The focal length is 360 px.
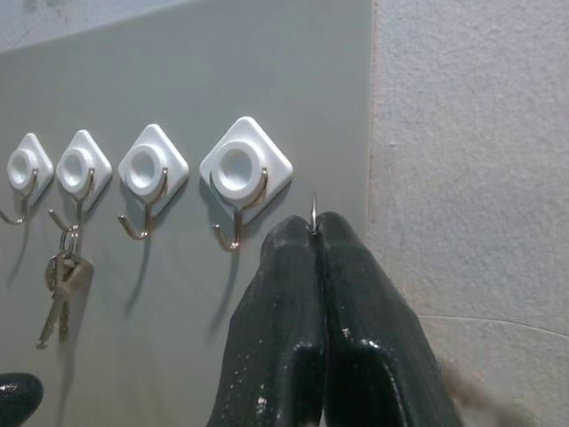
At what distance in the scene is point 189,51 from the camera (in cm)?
19.1

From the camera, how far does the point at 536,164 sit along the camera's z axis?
128mm

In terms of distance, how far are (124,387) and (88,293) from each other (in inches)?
2.51

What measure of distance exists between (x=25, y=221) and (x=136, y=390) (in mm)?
151

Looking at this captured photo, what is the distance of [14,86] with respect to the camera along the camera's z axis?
267 mm

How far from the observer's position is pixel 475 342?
0.14 m

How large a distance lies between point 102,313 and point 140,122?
0.12m

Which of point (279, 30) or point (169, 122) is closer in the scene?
point (279, 30)

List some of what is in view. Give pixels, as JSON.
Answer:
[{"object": "wire key ring", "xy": [315, 209]}]

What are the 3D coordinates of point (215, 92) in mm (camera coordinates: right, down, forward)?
(-35, -61, 183)

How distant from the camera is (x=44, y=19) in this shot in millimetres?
251

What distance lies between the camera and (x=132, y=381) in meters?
0.21

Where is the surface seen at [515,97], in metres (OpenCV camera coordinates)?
(0.085, -0.042, 0.130)

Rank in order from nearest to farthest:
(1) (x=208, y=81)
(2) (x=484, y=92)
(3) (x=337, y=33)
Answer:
(2) (x=484, y=92), (3) (x=337, y=33), (1) (x=208, y=81)

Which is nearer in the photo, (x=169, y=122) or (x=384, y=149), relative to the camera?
(x=384, y=149)

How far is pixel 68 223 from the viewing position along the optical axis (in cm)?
23.9

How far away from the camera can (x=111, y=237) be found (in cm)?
22.1
